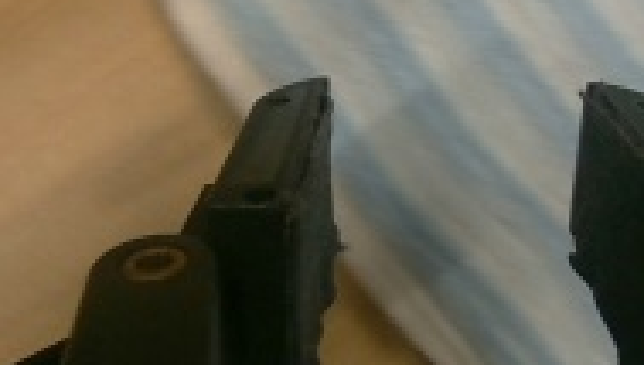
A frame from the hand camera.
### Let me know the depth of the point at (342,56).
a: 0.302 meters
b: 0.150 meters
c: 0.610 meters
b

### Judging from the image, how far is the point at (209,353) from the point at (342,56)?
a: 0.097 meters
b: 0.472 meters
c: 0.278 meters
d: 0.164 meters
a

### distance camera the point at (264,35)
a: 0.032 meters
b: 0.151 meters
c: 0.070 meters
b

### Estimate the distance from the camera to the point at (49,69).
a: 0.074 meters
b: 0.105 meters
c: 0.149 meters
c

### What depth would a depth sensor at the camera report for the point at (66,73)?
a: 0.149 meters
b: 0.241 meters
a

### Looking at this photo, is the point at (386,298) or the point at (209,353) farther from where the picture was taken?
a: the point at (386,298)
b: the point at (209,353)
a

